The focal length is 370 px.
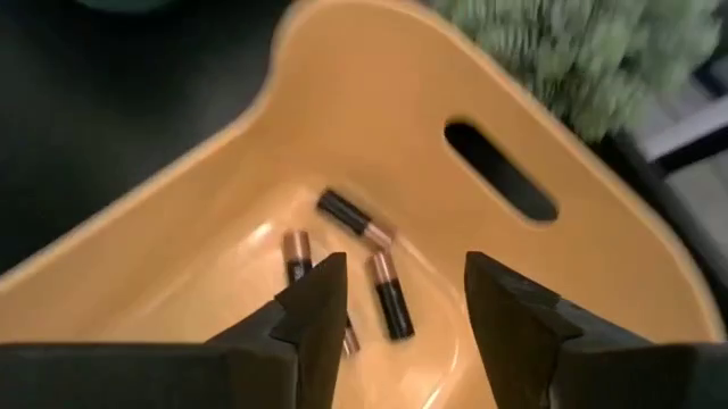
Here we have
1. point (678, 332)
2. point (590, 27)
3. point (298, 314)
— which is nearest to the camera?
point (298, 314)

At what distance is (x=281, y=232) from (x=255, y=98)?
9.1 centimetres

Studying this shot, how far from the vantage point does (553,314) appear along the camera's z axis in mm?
67

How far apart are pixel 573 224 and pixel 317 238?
0.124 meters

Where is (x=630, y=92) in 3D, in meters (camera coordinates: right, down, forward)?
(0.137, -0.059, 0.190)

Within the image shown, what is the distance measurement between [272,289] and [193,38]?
0.170 m

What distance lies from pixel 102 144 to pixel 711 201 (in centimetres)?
235.3

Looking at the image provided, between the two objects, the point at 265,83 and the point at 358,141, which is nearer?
the point at 358,141

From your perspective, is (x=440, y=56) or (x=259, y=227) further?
(x=259, y=227)

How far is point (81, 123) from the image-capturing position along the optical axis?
196 mm

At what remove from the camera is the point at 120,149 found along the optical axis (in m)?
0.196

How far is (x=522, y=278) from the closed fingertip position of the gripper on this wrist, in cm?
3.5

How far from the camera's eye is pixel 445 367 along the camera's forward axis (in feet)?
0.643

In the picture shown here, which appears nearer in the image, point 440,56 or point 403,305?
point 440,56

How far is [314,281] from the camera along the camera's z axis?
8.4 cm

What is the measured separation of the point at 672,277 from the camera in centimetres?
13.3

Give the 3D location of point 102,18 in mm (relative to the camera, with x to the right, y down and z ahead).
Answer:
(-162, -115, 223)

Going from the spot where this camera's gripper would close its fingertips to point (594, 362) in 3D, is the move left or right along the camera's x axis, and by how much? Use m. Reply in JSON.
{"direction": "right", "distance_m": 0.022}

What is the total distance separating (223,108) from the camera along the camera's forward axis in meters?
0.222

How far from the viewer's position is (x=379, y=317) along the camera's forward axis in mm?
195

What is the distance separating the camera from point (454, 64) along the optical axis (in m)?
0.143

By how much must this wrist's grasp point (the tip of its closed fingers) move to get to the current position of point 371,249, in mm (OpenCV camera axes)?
(-9, 5, 97)

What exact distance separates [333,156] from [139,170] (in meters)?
0.104

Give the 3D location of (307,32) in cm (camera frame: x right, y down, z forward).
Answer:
(-2.1, -6.1, 12.9)

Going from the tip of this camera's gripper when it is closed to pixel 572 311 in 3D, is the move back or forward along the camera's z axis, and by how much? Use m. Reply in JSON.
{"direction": "back", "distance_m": 0.041}

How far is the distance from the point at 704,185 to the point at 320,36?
2.297 m

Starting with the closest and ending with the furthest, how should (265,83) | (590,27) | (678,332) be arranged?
1. (678,332)
2. (590,27)
3. (265,83)
